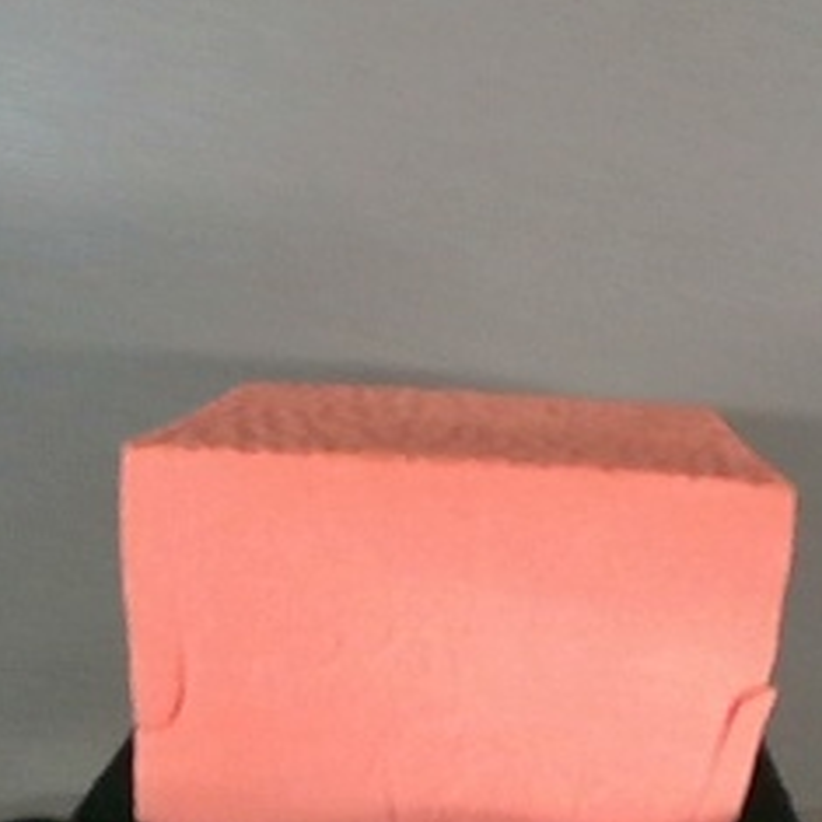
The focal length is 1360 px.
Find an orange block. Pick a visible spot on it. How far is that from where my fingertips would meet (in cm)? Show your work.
Where the fingertips would meet: at (457, 786), depth: about 16.4 cm
Orange block: at (456, 634), depth: about 12.1 cm
Forward = object depth - fingertip depth = 12.1 - 16.4 = -4.3 cm
Right of the fingertips: about 0.3 cm
Down from the fingertips: about -3.0 cm
Straight-line distance = sqrt(forward^2 + right^2 + down^2) = sqrt((-4.3)^2 + 0.3^2 + (-3.0)^2) = 5.3 cm
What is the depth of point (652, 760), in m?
0.122
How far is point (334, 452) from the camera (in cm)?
12.1
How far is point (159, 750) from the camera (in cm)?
12.2
